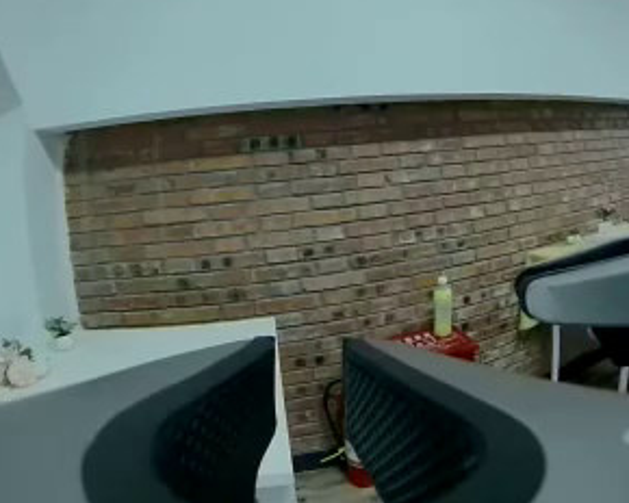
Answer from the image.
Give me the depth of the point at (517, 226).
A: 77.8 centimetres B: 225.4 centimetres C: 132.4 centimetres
C: 132.4 centimetres
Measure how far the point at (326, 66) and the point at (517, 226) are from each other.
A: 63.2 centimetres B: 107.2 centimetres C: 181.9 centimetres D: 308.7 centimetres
B: 107.2 centimetres
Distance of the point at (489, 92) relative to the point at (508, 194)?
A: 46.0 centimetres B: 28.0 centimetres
A: 46.0 centimetres
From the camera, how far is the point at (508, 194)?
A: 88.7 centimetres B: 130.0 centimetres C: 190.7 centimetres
B: 130.0 centimetres
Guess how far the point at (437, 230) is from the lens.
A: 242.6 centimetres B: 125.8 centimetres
B: 125.8 centimetres
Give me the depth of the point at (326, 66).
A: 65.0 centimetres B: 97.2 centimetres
B: 97.2 centimetres
